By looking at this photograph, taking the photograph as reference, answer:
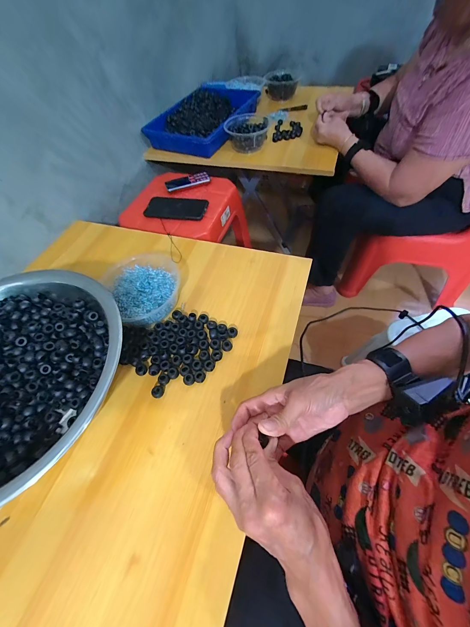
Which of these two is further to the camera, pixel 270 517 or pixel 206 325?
pixel 206 325

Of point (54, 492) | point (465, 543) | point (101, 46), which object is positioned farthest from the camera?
point (101, 46)

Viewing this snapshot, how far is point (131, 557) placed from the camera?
280mm

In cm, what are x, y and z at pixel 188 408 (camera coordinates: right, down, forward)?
(-6.8, 13.8, 37.2)

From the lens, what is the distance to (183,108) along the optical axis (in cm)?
75.5

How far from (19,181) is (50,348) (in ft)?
1.188

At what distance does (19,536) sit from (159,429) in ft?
0.646

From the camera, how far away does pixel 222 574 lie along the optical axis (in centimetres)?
27.9

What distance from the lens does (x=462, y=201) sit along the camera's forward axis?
2.112 feet

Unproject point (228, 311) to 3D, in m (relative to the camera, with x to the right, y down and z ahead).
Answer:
(-0.012, -0.003, 0.458)

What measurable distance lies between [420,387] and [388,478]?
0.332ft

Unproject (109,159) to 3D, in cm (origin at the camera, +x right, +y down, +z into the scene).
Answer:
(-33.1, -40.6, 67.9)

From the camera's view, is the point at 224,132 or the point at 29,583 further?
the point at 224,132

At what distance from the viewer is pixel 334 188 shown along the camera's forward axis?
684mm

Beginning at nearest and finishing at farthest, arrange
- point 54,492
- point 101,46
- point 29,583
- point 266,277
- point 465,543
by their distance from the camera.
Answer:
1. point 465,543
2. point 29,583
3. point 54,492
4. point 266,277
5. point 101,46

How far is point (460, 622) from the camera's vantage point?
0.180m

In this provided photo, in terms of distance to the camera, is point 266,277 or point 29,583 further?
point 266,277

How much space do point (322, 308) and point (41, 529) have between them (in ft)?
3.067

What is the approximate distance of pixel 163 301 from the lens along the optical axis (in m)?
0.433

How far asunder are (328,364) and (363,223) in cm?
47.0

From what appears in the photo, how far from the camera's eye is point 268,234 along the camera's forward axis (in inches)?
45.38

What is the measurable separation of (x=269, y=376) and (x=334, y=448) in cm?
12.8

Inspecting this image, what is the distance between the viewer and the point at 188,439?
34.8 centimetres
